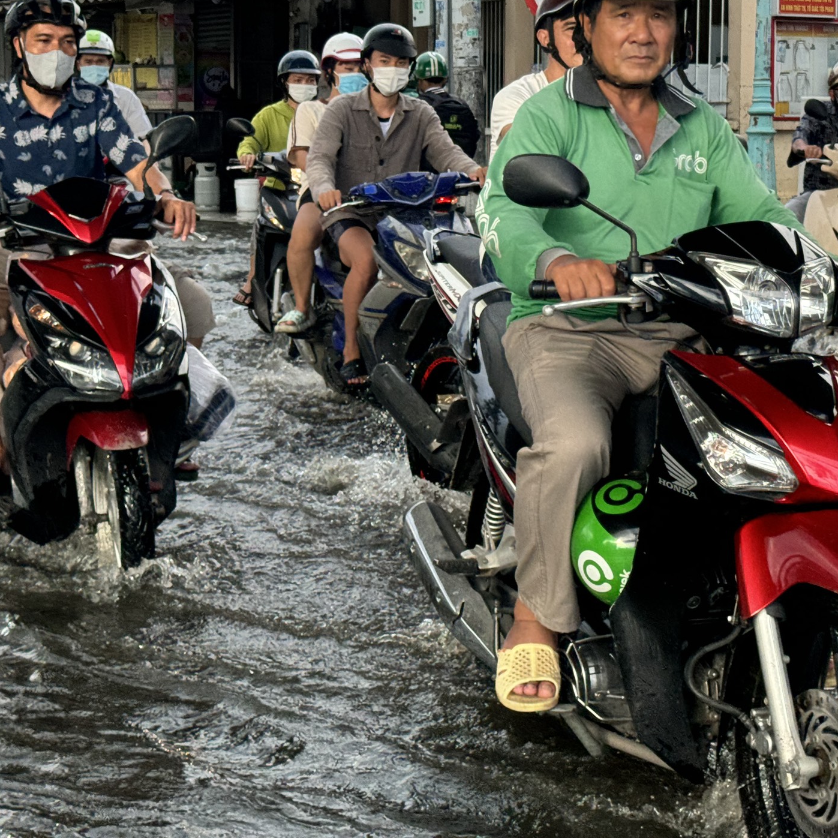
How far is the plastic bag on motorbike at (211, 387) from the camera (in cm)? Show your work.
Opposite edges: (196, 347), (196, 440)
Actual span ≈ 30.6 cm
Apparent span = 440 - 347 = 93 px
Focal length ≈ 1610 px
Depth = focal length · actual span / apparent span = 1610 · 30.6 / 93 = 529.7 cm
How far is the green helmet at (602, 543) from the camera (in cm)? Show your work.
Opposite edges: (626, 477), (605, 604)
Actual span ≈ 26.6 cm
Apparent span = √((626 - 605)² + (604 - 477)²) = 129 px
Depth = focal length · actual span / apparent span = 1610 · 26.6 / 129 = 332.0 cm
